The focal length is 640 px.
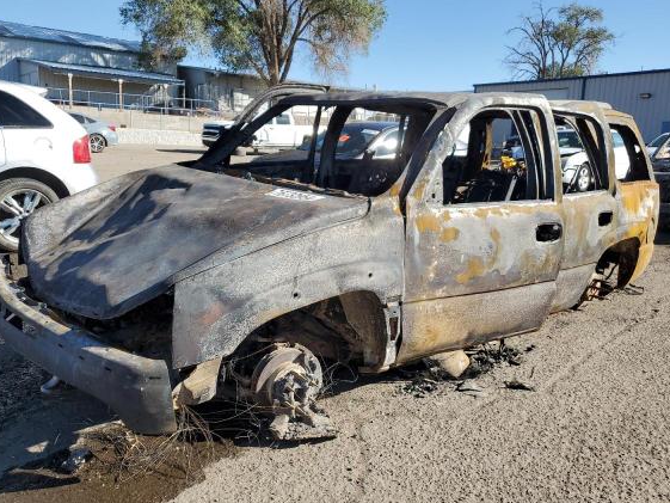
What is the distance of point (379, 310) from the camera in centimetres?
327

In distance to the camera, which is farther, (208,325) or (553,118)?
(553,118)

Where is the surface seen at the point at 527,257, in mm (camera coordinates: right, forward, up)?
(1165, 3883, -37)

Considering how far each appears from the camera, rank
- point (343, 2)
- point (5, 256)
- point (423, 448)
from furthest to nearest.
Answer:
point (343, 2) → point (5, 256) → point (423, 448)

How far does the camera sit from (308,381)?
122 inches

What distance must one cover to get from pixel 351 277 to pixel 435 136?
1.01m

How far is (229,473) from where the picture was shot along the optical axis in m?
2.95

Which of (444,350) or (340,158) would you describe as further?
(340,158)

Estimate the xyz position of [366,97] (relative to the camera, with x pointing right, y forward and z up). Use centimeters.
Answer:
(20, 422, 101)

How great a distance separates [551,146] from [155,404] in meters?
2.94

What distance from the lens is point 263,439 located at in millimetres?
3274

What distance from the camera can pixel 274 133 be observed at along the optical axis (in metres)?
21.0

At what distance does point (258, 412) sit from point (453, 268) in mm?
1299

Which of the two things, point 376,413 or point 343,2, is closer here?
point 376,413

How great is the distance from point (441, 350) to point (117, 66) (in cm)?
4938

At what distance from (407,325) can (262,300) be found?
3.08ft

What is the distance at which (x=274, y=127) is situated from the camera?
70.4 feet

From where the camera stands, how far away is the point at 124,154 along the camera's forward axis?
22251mm

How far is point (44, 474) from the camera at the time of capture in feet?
9.49

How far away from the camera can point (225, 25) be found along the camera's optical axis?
1547 inches

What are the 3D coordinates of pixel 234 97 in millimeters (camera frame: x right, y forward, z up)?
(-7662, 48984, 11754)

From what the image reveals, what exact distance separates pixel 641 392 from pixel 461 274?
1.45 m

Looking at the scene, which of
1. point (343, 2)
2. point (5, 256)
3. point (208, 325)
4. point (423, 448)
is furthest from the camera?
point (343, 2)
